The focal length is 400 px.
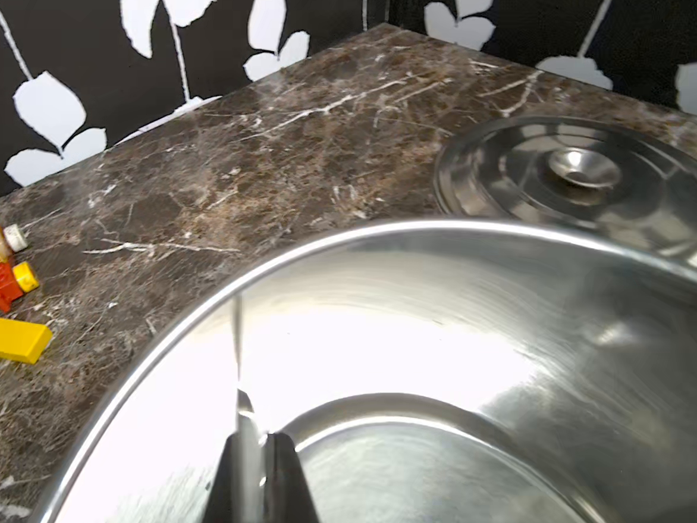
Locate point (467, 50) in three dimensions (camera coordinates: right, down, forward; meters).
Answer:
(0.182, -0.317, 0.669)

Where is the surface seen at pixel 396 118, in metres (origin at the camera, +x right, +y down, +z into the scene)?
(0.060, -0.179, 0.544)

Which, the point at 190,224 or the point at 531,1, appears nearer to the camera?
the point at 190,224

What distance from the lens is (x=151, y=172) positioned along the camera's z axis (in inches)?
17.89

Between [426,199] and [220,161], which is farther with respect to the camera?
[220,161]

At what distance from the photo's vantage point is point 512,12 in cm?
69.1

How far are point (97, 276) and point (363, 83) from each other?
1.488ft

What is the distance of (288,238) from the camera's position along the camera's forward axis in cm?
39.8

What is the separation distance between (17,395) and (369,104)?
1.676 ft

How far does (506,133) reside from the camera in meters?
0.505

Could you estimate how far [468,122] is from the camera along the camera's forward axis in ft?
1.761

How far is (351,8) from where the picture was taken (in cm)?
72.1

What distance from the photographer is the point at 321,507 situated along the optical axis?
0.669ft

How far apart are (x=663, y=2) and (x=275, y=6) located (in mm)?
509

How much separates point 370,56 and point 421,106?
168 millimetres

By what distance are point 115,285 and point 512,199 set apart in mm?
395

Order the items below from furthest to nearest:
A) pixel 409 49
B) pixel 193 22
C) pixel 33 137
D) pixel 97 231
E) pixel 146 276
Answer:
pixel 409 49 → pixel 193 22 → pixel 33 137 → pixel 97 231 → pixel 146 276

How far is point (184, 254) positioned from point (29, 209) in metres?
0.219

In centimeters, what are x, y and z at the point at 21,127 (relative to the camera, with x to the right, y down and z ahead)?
(-40.4, -15.4, 41.1)

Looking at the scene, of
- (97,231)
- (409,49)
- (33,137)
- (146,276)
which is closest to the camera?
(146,276)

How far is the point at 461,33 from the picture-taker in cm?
76.1

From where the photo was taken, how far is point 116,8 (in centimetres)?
43.2

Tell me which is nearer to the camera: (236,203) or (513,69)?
(236,203)
